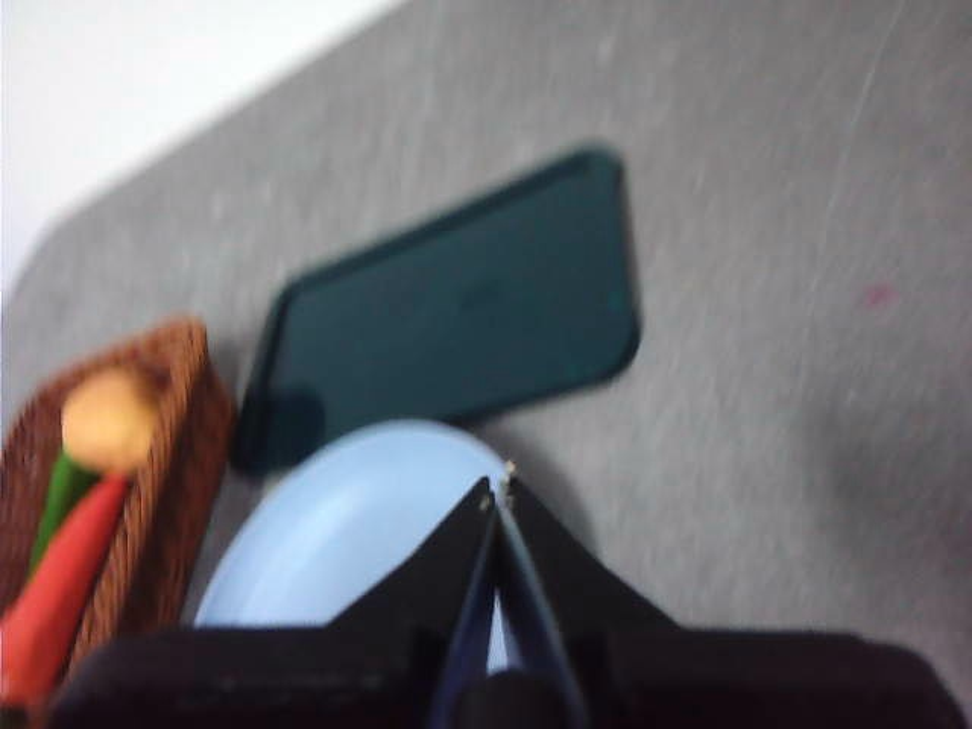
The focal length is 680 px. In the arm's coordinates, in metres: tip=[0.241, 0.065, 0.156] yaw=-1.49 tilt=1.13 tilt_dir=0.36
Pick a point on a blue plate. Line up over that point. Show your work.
Blue plate: at (342, 523)
Where the gripper would land: (731, 705)
Offset right in the picture ≈ -0.171 m
Offset up in the picture ≈ 0.099 m
Picture right, in the arm's axes = (cos(yaw), sin(yaw)) = (cos(-1.49), sin(-1.49)) = (0.081, -0.997)
Picture up, in the arm's axes = (-sin(yaw), cos(yaw)) = (0.997, 0.081)
Move = offset right × picture right + offset up × picture up = -0.171 × (0.081, -0.997) + 0.099 × (0.997, 0.081) = (0.085, 0.179) m
Goal = tip + move = (0.241, 0.065) + (0.085, 0.179) = (0.326, 0.244) m
Length of the move = √(0.085² + 0.179²) = 0.198 m
Lined up before the move (within 0.02 m)? 0.198 ≥ 0.02, so no
